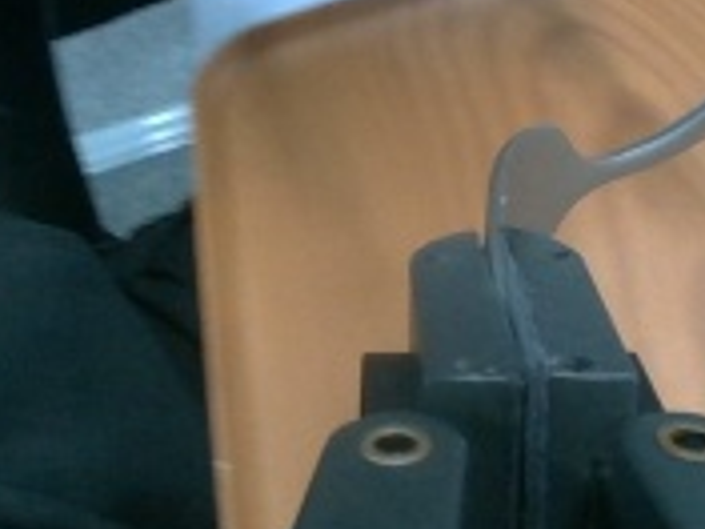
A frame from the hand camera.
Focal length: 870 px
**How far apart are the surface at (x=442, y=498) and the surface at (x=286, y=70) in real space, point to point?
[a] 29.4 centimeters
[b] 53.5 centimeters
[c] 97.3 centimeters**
a

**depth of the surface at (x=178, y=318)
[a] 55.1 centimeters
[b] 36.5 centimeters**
b

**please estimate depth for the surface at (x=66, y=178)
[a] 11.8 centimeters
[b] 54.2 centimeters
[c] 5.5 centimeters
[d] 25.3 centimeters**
b

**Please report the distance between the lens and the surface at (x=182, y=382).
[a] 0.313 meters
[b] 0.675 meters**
a

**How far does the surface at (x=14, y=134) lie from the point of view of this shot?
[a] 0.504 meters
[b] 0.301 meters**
a

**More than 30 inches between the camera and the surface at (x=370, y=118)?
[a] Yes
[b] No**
b

